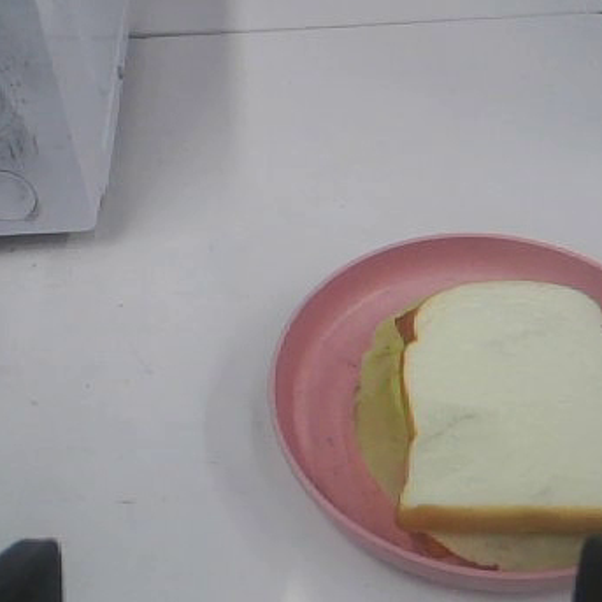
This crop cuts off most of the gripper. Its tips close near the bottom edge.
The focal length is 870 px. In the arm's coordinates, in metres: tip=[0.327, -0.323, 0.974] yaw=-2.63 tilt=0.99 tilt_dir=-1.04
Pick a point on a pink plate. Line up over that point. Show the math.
Pink plate: pixel (325, 341)
Going straight down, the gripper lands: below the picture
Gap right in the picture ≈ 0.005 m
Gap up in the picture ≈ 0.239 m
Picture right, in the arm's axes = (cos(yaw), sin(yaw)) = (cos(-2.63), sin(-2.63)) = (-0.872, -0.490)
Picture up, in the arm's axes = (-sin(yaw), cos(yaw)) = (0.490, -0.872)
Move = gap right × picture right + gap up × picture up = 0.005 × (-0.872, -0.490) + 0.239 × (0.490, -0.872) = (0.113, -0.211) m
New position = tip + move = (0.327, -0.323) + (0.113, -0.211) = (0.440, -0.534) m
Length of the move = √(0.113² + (-0.211)²) = 0.239 m
Lined up to begin with (within 0.02 m)? 0.239 ≥ 0.02, so no
